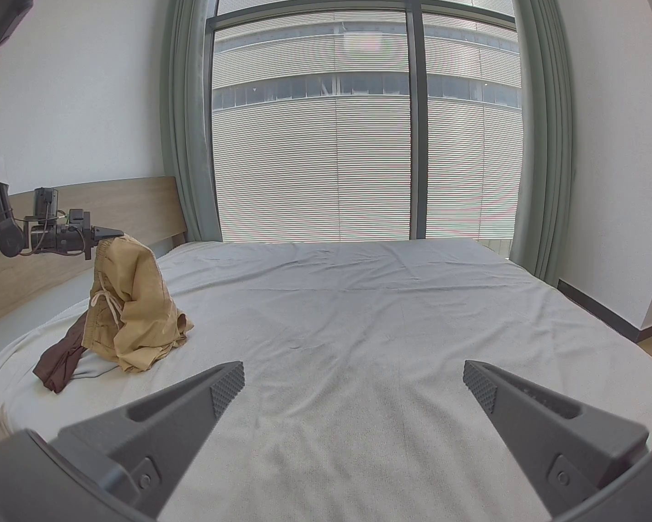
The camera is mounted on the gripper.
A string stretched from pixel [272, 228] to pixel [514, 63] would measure 2.12 m.
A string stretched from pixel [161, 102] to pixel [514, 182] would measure 2.52 m.
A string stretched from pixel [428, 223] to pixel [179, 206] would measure 1.70 m.
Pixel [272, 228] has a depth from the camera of 1.64 m.
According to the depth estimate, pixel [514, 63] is 1.00 m from the camera.
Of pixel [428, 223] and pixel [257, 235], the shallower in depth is pixel [428, 223].
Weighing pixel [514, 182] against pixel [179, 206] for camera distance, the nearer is pixel [514, 182].
